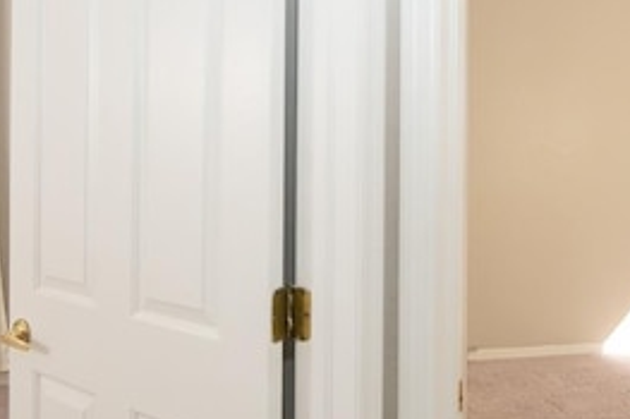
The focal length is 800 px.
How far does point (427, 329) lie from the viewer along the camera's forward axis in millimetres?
1361

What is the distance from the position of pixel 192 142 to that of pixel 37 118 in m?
0.53

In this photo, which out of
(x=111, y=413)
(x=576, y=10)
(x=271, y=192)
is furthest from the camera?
(x=576, y=10)

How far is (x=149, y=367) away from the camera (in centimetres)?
154

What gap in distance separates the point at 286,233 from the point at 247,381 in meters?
0.26

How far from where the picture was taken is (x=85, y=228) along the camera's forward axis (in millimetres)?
1655

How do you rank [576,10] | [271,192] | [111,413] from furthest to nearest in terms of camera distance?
1. [576,10]
2. [111,413]
3. [271,192]

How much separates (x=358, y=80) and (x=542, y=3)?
4258mm

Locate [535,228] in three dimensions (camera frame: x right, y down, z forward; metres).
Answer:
(1.43, 0.12, 5.22)

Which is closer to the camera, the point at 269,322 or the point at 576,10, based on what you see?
the point at 269,322

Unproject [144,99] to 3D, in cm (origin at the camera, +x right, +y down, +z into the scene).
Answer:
(-33, -21, 152)

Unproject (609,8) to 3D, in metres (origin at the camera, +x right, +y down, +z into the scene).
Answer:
(1.95, -1.34, 5.24)

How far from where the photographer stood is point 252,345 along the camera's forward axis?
4.47ft

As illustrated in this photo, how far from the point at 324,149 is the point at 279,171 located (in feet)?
0.28

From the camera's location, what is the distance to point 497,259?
17.0 ft

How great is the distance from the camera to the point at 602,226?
210 inches

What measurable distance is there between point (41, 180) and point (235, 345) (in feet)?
2.21

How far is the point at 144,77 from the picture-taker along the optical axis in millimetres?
1515

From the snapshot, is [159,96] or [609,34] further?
[609,34]

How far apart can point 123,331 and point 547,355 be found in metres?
4.16

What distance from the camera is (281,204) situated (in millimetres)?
1336

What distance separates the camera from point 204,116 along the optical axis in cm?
142

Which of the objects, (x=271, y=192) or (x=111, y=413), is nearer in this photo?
(x=271, y=192)
